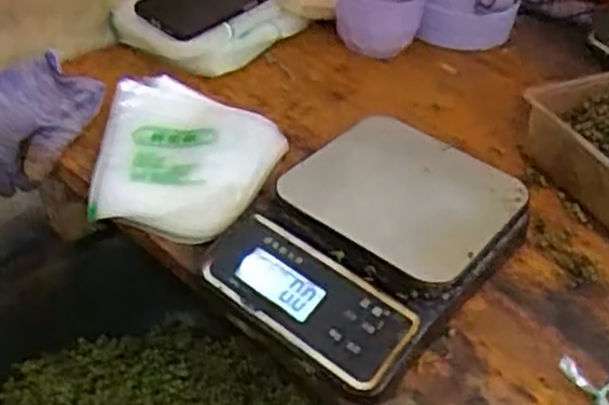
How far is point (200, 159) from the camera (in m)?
0.588
